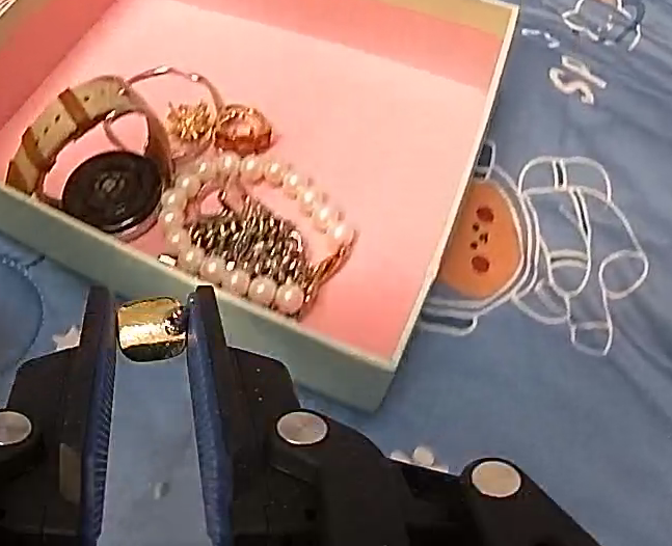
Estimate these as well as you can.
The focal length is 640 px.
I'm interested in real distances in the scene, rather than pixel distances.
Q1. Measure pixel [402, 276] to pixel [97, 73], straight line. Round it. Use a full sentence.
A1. Going straight from pixel [402, 276] to pixel [97, 73] covers 17 cm.

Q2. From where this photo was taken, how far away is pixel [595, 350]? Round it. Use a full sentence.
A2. Along the camera's viewing axis, pixel [595, 350] is 22 cm out.

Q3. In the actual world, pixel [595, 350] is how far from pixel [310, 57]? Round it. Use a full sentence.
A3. The real-world distance between pixel [595, 350] and pixel [310, 57] is approximately 17 cm.

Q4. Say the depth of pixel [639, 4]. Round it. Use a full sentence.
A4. The range from the camera to pixel [639, 4] is 35 cm.

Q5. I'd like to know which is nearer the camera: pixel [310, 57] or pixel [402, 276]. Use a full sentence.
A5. Out of pixel [310, 57] and pixel [402, 276], closest to the camera is pixel [402, 276].

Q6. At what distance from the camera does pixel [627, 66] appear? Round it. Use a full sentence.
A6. Pixel [627, 66] sits 33 cm from the camera.

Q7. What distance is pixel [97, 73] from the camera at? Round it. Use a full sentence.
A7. The scene depth at pixel [97, 73] is 27 cm.

